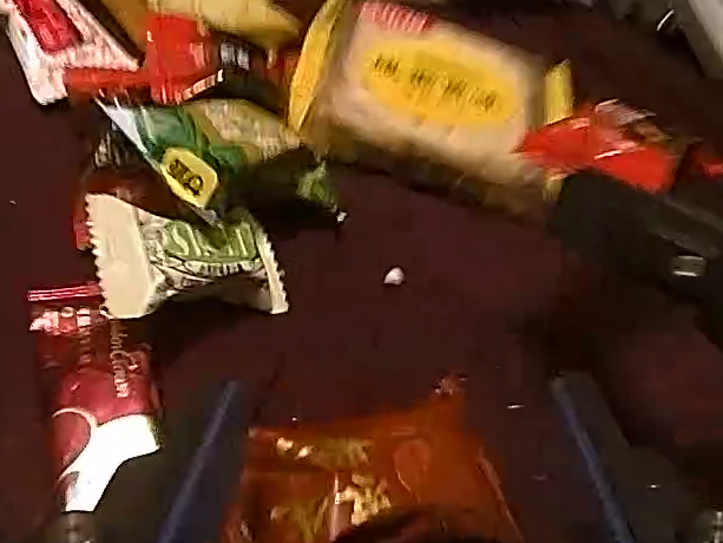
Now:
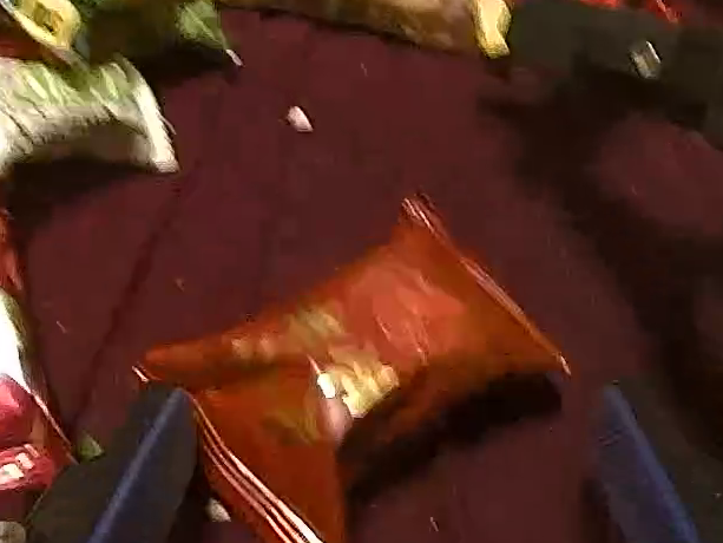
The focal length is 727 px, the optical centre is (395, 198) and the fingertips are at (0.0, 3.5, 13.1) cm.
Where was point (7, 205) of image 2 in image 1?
[149, 340]
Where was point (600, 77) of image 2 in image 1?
[640, 278]
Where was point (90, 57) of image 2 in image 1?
[225, 216]
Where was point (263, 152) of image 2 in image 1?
[362, 310]
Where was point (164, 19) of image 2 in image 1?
[284, 181]
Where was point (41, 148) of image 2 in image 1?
[181, 293]
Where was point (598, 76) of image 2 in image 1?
[638, 276]
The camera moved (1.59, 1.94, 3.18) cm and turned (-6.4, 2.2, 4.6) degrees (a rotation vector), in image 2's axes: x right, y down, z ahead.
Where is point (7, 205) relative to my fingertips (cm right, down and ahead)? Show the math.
In image 1: (149, 340)
Lens distortion: too large to triangulate
Estimated depth ≈ 13.6 cm
Right of the camera ≈ -8.1 cm
Down from the camera ≈ 0.2 cm
Offset = (right, down, depth) - fingertips = (-8.1, 0.2, 13.6) - (0.0, 3.5, 13.1) = (-8.1, -3.3, 0.5) cm
Between the fingers? no
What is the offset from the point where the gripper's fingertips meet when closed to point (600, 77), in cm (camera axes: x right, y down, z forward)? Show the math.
In image 1: (640, 278)
Lens distortion: too large to triangulate
Estimated depth ≈ 13.9 cm
Right of the camera ≈ 4.1 cm
Down from the camera ≈ -2.4 cm
Offset = (right, down, depth) - fingertips = (4.1, -2.4, 13.9) - (0.0, 3.5, 13.1) = (4.1, -5.9, 0.8) cm
Between the fingers? no
